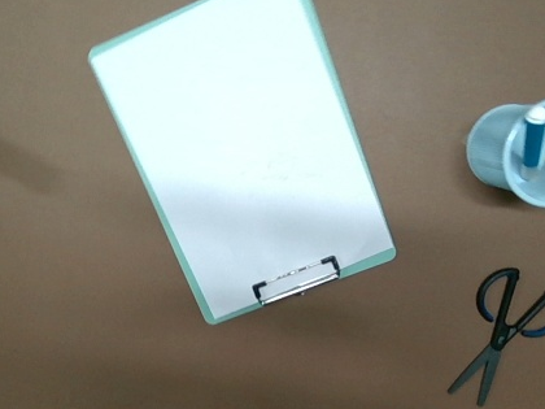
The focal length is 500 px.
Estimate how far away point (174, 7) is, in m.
0.484
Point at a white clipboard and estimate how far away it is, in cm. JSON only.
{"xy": [242, 143], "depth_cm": 51.2}
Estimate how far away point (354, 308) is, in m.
0.554
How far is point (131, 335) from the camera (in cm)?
57.3
